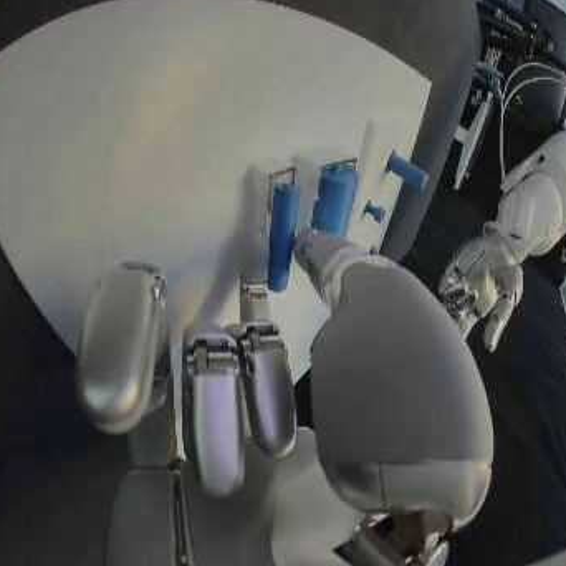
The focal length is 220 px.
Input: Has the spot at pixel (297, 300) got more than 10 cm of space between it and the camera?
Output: yep
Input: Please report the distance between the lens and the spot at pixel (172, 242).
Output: about 10 cm
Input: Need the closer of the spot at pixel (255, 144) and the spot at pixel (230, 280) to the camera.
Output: the spot at pixel (255, 144)
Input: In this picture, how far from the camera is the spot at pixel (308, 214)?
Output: about 15 cm
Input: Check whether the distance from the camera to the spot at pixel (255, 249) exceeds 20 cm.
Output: nope
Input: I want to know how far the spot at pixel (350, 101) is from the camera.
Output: about 14 cm
